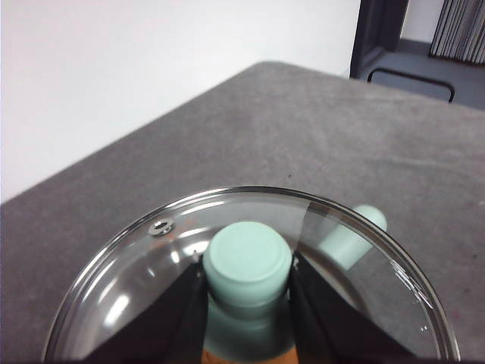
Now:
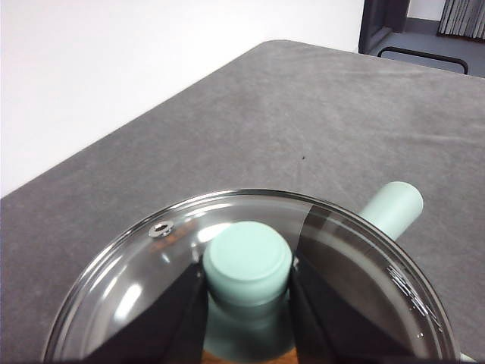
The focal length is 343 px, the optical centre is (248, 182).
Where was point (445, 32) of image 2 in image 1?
[437, 53]
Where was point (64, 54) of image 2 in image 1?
[66, 71]
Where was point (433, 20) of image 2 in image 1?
[425, 42]
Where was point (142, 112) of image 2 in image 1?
[138, 126]
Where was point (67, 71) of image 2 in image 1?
[68, 87]
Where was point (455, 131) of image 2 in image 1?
[432, 156]
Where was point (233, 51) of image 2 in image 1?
[228, 71]
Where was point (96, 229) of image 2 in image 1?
[90, 238]
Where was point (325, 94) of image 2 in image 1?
[313, 115]
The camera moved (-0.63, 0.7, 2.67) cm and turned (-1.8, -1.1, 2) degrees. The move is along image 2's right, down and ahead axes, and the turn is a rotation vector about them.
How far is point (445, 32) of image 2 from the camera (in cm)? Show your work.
Same point in image 1: (437, 53)
Lens distortion: small
Corrected for the turn = (437, 53) rotated by (1.8, 1.1, -2) degrees = (443, 32)
Parallax in x = 443 - 445 = -2 px, too small to triangulate
Estimated depth ≈ 280.9 cm
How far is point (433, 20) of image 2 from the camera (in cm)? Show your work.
Same point in image 1: (425, 42)
Lens distortion: small
Corrected for the turn = (425, 42) rotated by (1.8, 1.1, -2) degrees = (431, 21)
Parallax in x = 431 - 433 = -2 px, too small to triangulate
Estimated depth ≈ 284.3 cm
